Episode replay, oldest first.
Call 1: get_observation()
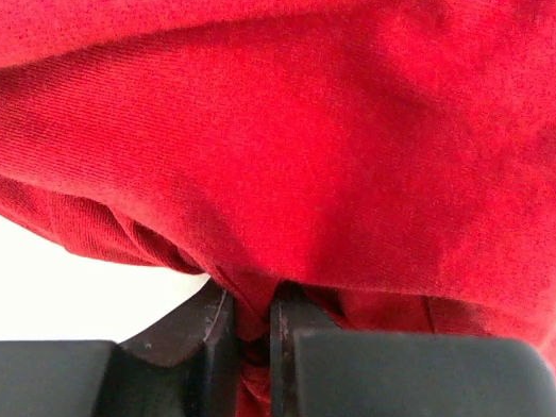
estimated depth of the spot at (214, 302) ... 10.1 cm
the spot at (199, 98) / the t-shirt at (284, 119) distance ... 2.2 cm
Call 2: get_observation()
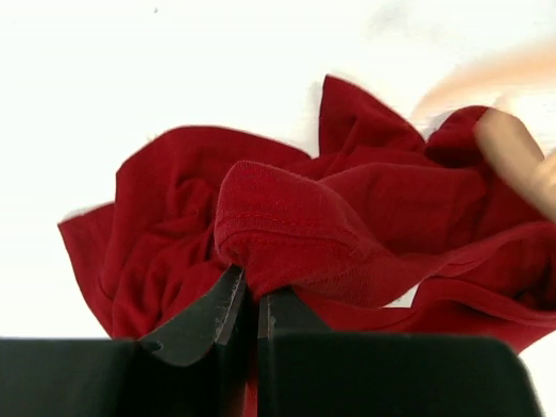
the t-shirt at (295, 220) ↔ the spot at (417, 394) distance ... 8.8 cm
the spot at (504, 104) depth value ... 30.4 cm
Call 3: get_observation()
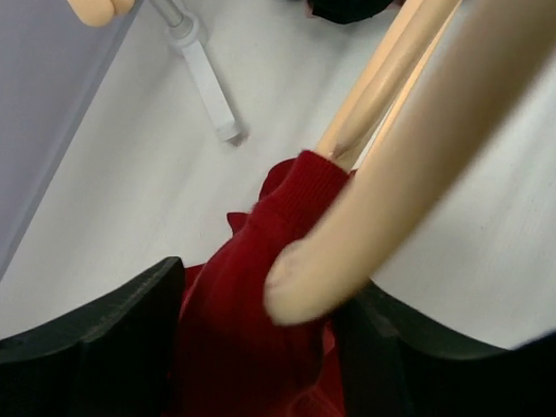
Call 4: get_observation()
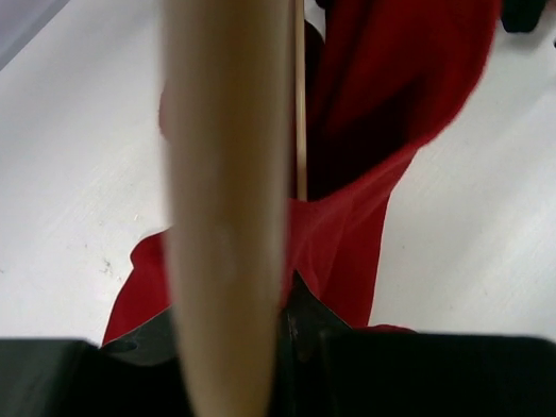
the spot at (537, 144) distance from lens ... 42.7 cm
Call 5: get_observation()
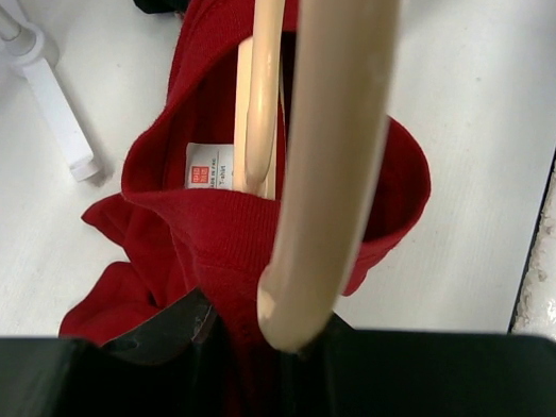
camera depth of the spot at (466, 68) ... 45.4 cm
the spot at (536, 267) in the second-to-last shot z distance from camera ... 40.2 cm
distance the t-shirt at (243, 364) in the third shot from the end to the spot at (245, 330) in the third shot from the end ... 1.1 cm
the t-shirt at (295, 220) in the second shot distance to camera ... 12.1 cm
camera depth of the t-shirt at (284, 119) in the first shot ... 10.5 cm
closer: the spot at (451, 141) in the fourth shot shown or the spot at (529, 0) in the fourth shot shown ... The spot at (529, 0) in the fourth shot shown
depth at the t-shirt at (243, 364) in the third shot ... 11.0 cm
